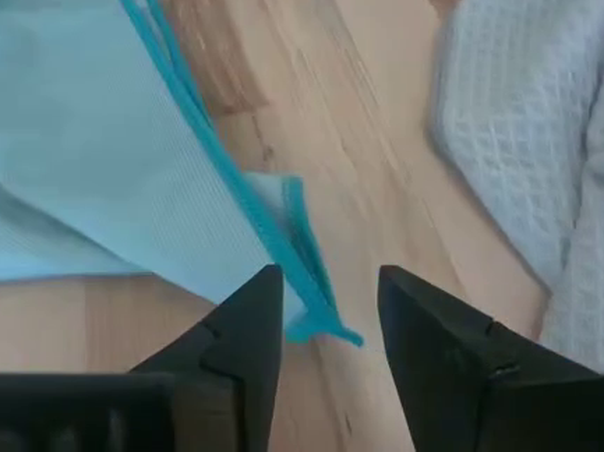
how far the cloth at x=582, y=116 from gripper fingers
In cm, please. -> About 12.8cm from the cloth at x=582, y=116.
